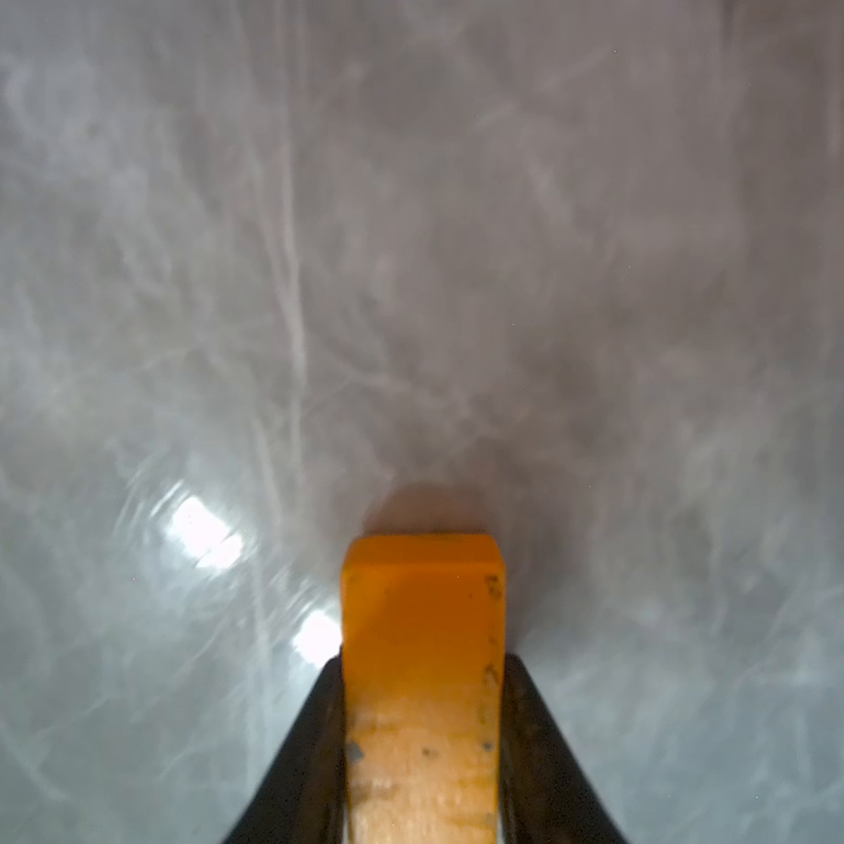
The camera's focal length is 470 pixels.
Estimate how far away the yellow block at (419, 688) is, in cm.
8.1
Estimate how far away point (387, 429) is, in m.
0.090
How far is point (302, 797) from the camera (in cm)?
6.1
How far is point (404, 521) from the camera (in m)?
0.095
